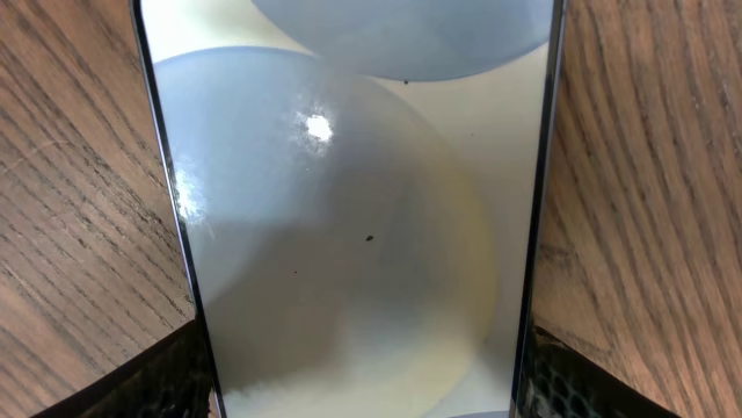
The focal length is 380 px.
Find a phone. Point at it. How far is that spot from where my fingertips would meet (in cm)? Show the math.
Where the fingertips would meet: at (368, 343), depth ~ 9.5 cm
Phone: at (354, 112), depth ~ 6.8 cm
Forward = object depth - fingertip depth = 6.8 - 9.5 = -2.7 cm
Right of the fingertips ~ -0.2 cm
Down from the fingertips ~ -5.1 cm
Distance = sqrt(forward**2 + right**2 + down**2) = sqrt((-2.7)**2 + (-0.2)**2 + (-5.1)**2) = 5.8 cm
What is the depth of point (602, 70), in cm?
8.0
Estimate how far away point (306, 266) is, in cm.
7.7
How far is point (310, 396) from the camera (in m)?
0.088
